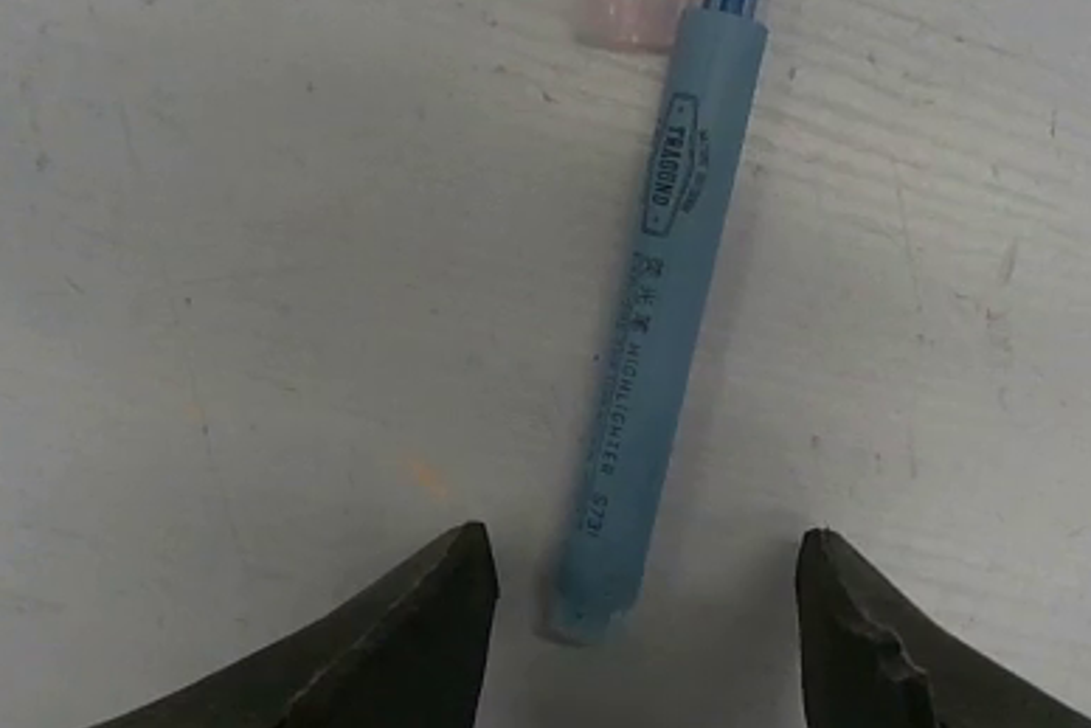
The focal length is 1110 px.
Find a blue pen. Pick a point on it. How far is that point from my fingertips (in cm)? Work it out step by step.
Where the fingertips would meet: at (643, 558), depth: about 14.9 cm
Blue pen: at (718, 54), depth: about 13.1 cm
Forward = object depth - fingertip depth = 13.1 - 14.9 = -1.8 cm
Right of the fingertips: about 1.0 cm
Down from the fingertips: about -6.2 cm
Distance = sqrt(forward^2 + right^2 + down^2) = sqrt((-1.8)^2 + 1.0^2 + (-6.2)^2) = 6.5 cm
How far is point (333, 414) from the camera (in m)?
0.146
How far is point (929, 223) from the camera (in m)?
0.146
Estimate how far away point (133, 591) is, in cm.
14.9
